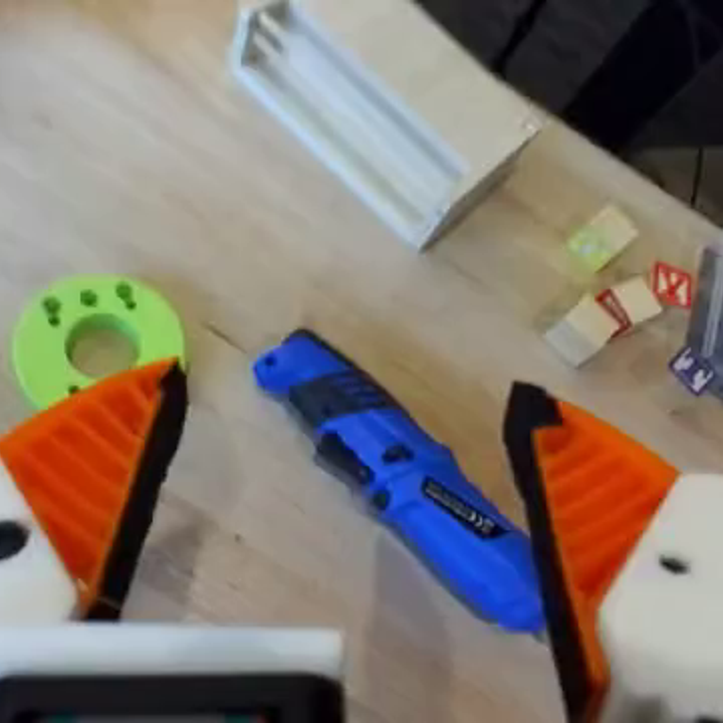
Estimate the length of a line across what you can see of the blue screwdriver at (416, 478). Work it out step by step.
Physical size ≈ 5.4 cm
Opposite edges: (376, 519), (447, 448)
Size in the image = √((447 − 376)² + (519 − 448)²) = 100 px
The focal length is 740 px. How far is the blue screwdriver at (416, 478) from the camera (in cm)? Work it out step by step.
Distance = focal length × physical size ÷ size in the image = 740 × 5.4 ÷ 100 = 40.0 cm
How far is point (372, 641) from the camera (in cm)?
38.4
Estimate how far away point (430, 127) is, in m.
0.47
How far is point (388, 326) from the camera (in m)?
0.46
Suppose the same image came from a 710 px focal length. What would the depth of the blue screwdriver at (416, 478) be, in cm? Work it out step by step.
Distance = focal length × physical size ÷ size in the image = 710 × 5.4 ÷ 100 = 38.3 cm
